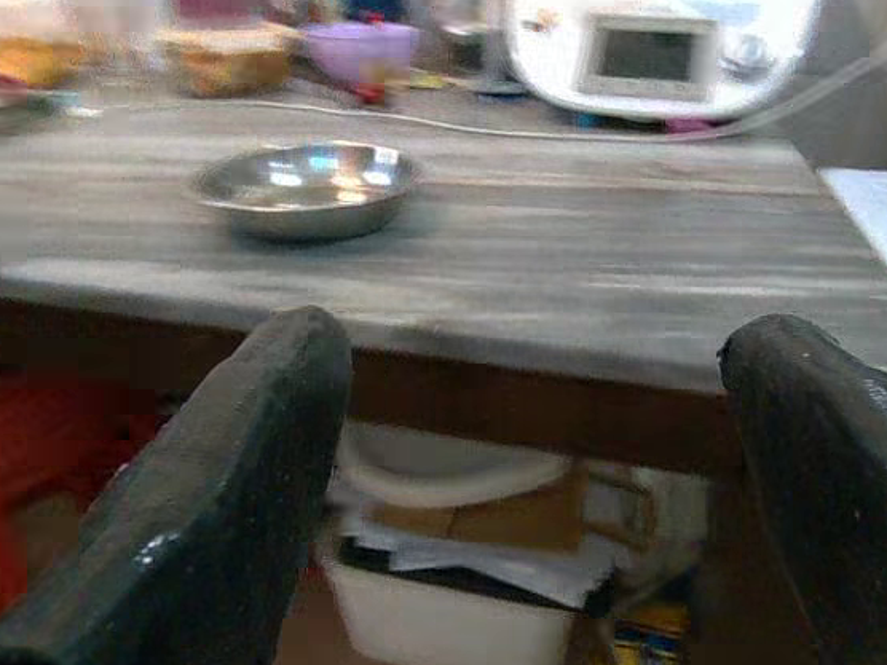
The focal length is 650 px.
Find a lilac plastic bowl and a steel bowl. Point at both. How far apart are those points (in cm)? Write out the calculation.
Lilac plastic bowl: pixel (350, 50), depth ≈ 74.0 cm
Steel bowl: pixel (321, 192), depth ≈ 43.6 cm
Offset across the image ≈ 21.9 cm
Depth offset = 74.0 − 43.6 = 30.4 cm
Distance = √(offset across the image² + depth offset²) = √(21.9² + 30.4²) = 37.5 cm
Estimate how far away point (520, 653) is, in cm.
80.4
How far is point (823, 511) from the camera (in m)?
0.074
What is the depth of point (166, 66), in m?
0.717
